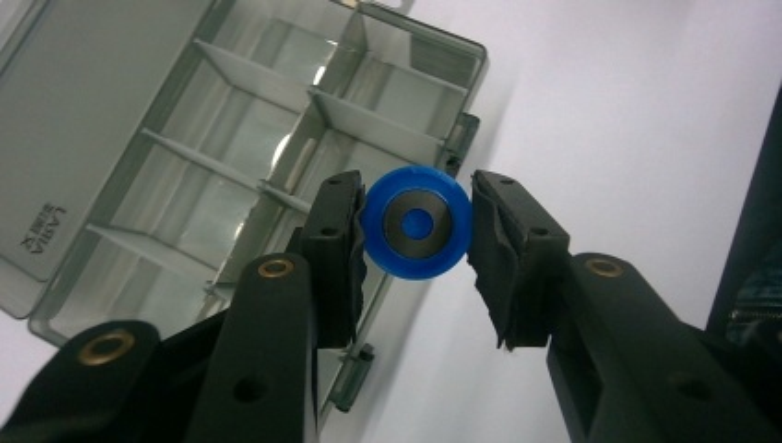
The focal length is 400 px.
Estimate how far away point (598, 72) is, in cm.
21.8
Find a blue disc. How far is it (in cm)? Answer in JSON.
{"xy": [415, 218], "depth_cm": 9.6}
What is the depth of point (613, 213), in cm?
20.5
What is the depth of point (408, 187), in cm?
9.5
